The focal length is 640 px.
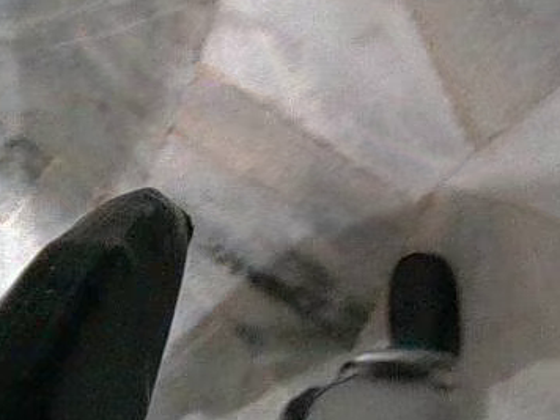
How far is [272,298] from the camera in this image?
0.66 m

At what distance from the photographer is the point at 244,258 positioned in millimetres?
666

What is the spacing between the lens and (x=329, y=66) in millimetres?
653

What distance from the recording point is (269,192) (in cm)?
66.2

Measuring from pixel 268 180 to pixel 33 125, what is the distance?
0.26 meters

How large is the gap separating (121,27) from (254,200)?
9.15 inches

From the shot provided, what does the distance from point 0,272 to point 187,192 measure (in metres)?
0.22

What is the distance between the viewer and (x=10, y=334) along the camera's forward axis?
63 millimetres

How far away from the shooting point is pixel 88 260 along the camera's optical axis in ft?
0.24

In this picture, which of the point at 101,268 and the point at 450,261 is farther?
the point at 450,261

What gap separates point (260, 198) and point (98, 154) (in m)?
0.18

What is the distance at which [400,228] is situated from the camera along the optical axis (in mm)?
639

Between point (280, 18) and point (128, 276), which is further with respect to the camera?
point (280, 18)

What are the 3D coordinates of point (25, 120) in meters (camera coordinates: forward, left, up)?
(0.710, 0.271, 0.096)

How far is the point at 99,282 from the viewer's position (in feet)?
0.24

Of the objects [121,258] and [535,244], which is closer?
[121,258]

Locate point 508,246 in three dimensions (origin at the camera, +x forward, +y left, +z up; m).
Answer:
(0.622, -0.228, -0.036)

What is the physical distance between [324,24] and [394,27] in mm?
71

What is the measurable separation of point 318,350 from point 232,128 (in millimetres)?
244

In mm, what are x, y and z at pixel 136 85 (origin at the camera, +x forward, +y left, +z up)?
(688, 151, 131)

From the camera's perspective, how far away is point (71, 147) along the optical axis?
70.0 centimetres
